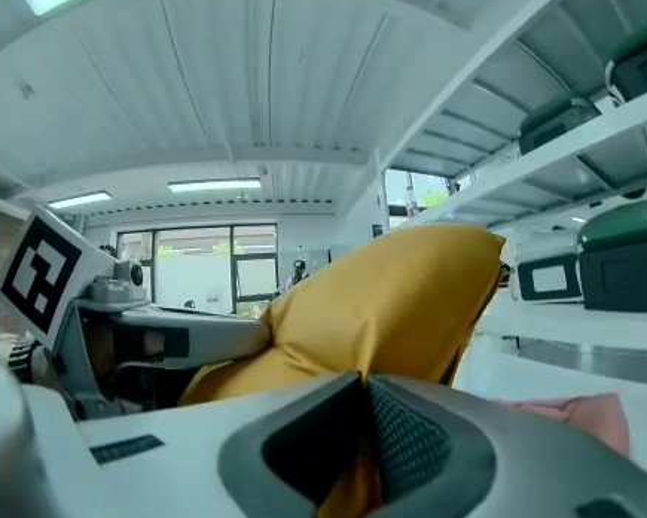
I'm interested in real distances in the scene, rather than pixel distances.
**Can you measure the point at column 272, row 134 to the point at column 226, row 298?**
2.93 m

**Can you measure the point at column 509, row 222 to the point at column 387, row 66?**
1.57 m

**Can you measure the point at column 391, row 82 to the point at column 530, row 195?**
1.71 m

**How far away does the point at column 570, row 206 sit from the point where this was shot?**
0.60 m

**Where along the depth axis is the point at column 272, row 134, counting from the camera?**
2.41 m

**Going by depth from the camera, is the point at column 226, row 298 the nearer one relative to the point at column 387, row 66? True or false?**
false

